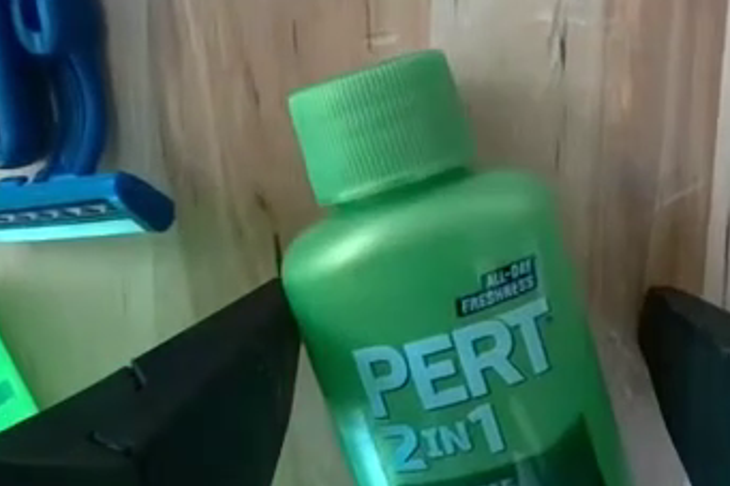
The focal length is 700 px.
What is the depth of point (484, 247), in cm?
8.3
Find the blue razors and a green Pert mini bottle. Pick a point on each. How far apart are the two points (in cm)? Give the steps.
Blue razors: pixel (3, 7), depth ≈ 10.2 cm
Green Pert mini bottle: pixel (463, 414), depth ≈ 8.5 cm
Offset across the image ≈ 8.7 cm
Depth offset = 10.2 − 8.5 = 1.7 cm
Distance = √(offset across the image² + depth offset²) = √(8.7² + 1.7²) = 8.9 cm
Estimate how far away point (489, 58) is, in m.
0.107
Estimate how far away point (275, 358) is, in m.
0.092
